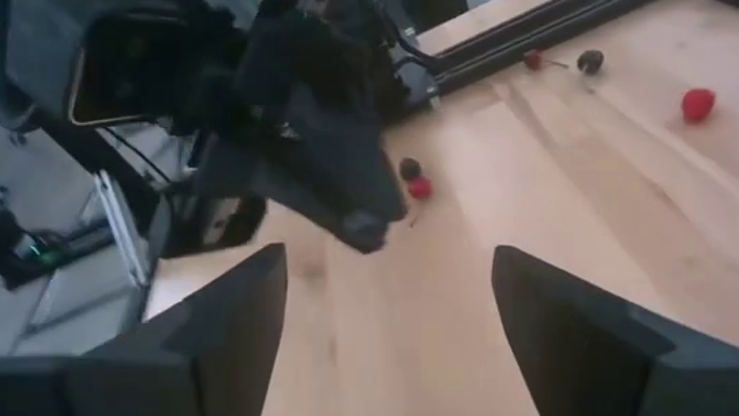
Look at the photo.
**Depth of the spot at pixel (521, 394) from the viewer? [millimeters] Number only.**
293

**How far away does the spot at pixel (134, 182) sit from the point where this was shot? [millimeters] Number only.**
581

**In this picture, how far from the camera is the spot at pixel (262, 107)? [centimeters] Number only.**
17.1

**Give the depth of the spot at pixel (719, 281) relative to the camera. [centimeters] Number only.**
29.1

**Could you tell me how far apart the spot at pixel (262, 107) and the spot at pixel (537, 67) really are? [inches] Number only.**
17.2

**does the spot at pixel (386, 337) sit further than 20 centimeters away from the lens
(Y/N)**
Y

